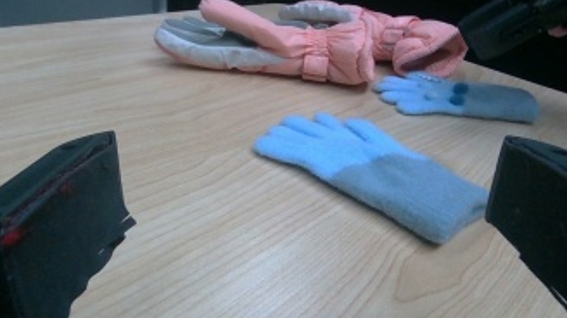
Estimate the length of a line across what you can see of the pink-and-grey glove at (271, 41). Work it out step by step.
Actual size: about 19.3 cm
Edge pixels: (161, 25), (370, 56)
Size in pixels = sqrt((370 - 161)^2 + (56 - 25)^2) = 211 px
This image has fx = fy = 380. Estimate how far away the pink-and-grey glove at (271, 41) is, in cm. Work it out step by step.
Depth = focal length * actual size / size in pixels = 380 * 19.3 / 211 = 34.8 cm
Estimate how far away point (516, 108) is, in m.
0.316
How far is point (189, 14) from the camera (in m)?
0.538
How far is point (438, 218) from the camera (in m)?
0.179
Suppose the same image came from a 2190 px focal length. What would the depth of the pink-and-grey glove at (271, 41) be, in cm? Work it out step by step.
Depth = focal length * actual size / size in pixels = 2190 * 19.3 / 211 = 200.3 cm
